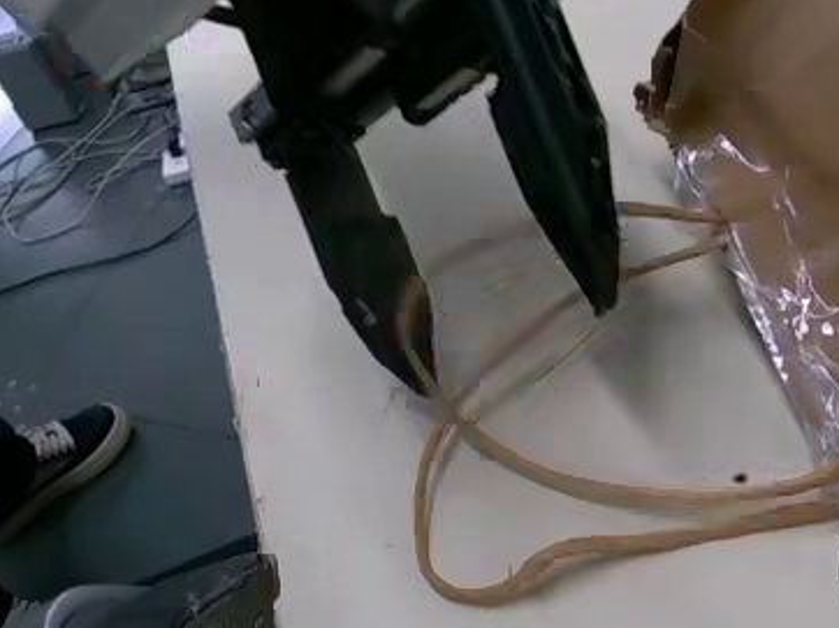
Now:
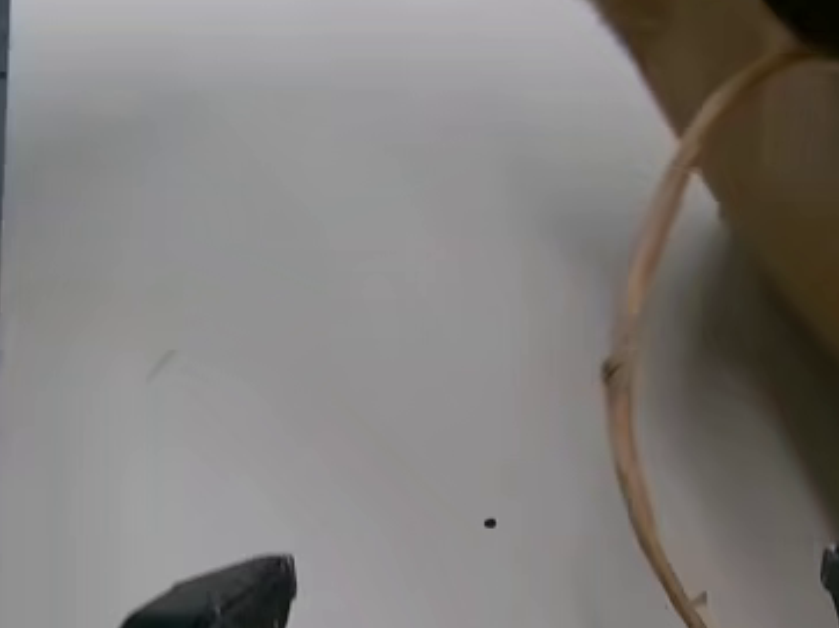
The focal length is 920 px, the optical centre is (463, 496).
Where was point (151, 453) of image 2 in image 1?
[395, 489]
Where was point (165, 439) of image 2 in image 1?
[404, 474]
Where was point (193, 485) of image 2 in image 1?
[441, 509]
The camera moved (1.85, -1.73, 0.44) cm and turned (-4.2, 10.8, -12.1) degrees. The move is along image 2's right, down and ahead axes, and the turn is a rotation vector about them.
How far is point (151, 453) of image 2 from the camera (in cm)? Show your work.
Same point in image 1: (395, 489)
Lens distortion: small
With the camera's turn undone = (395, 489) rotated by (4.2, -10.8, 12.1) degrees = (227, 387)
Shift in x = 227 − 151 = 76 px
Pixels from centre = 227 − 463 = -236 px
Depth = (focal length × move right − pixels from centre × move ahead) ÷ shift = (920 × 1.85 − (-236) × 0.44) ÷ 76 = (1702 − (-103.84)) ÷ 76 = 1805.84 ÷ 76 = 23.8 cm
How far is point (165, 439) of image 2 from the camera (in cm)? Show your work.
Same point in image 1: (404, 474)
Lens distortion: small
With the camera's turn undone = (404, 474) rotated by (4.2, -10.8, 12.1) degrees = (240, 374)
Shift in x = 240 − 165 = 75 px
Pixels from centre = 240 − 463 = -223 px
Depth = (focal length × move right − pixels from centre × move ahead) ÷ shift = (920 × 1.85 − (-223) × 0.44) ÷ 75 = (1702 − (-98.12)) ÷ 75 = 1800.12 ÷ 75 = 24.0 cm
